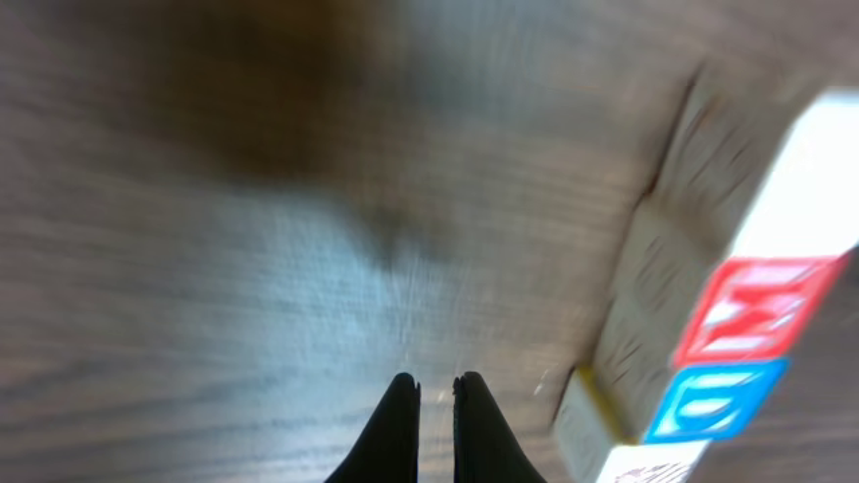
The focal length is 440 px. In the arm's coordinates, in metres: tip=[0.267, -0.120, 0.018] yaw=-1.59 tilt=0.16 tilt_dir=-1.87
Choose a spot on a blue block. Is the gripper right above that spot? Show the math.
Blue block: pixel (717, 393)
Spot straight below the gripper: (412, 315)
Offset right in the picture ≈ 0.072 m
Offset up in the picture ≈ -0.009 m
Picture right, in the arm's axes = (cos(yaw), sin(yaw)) = (cos(-1.59), sin(-1.59)) = (-0.019, -1.000)
Picture up, in the arm's axes = (-sin(yaw), cos(yaw)) = (1.000, -0.019)
Move = offset right × picture right + offset up × picture up = 0.072 × (-0.019, -1.000) + (-0.009) × (1.000, -0.019) = (-0.010, -0.072) m
New position = tip + move = (0.267, -0.120) + (-0.010, -0.072) = (0.257, -0.192) m
Length of the move = √((-0.010)² + (-0.072)²) = 0.073 m
Lined up (within 0.02 m)? 0.073 ≥ 0.02, so no
